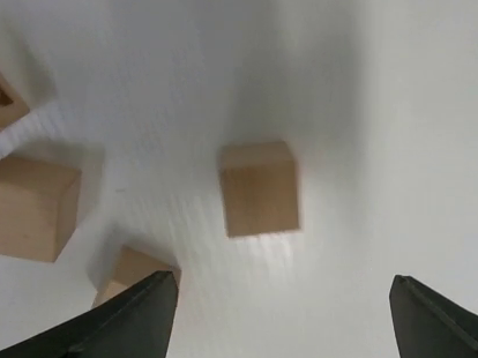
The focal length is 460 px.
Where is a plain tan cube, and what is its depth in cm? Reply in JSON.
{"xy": [23, 198], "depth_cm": 16.2}
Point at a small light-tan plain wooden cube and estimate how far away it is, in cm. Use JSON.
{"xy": [258, 171], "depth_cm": 16.9}
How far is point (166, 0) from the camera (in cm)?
16.8
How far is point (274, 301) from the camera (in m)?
0.230
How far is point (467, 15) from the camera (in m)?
0.185
